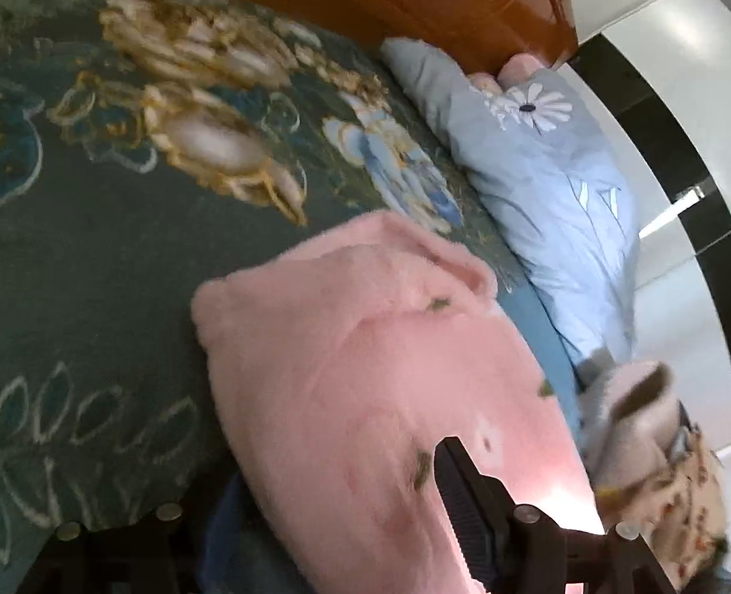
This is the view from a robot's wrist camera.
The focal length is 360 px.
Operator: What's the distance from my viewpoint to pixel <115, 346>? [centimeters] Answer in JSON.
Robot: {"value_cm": 9.3}
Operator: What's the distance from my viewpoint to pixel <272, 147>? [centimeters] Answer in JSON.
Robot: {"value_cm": 21.7}
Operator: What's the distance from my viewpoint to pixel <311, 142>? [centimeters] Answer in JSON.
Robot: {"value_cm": 25.5}
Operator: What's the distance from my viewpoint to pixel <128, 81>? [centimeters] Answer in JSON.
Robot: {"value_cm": 15.2}
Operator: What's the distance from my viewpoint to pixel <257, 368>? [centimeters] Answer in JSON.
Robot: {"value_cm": 10.4}
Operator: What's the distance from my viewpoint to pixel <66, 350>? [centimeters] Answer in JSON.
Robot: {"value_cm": 8.0}
